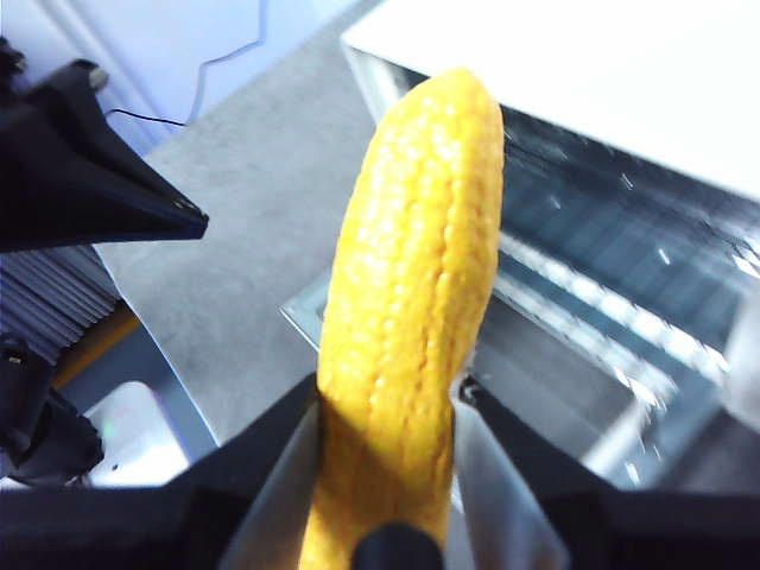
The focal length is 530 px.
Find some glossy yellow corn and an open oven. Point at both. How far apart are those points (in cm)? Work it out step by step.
Glossy yellow corn: at (410, 296), depth ≈ 11.0 cm
Open oven: at (616, 238), depth ≈ 44.5 cm
Offset in the image plane ≈ 18.8 cm
Depth offset = 44.5 − 11.0 = 33.5 cm
Total distance = √(offset in the image plane² + depth offset²) = √(18.8² + 33.5²) = 38.4 cm
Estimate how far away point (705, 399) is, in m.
0.350
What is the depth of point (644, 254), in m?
0.430
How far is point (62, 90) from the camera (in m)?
0.208
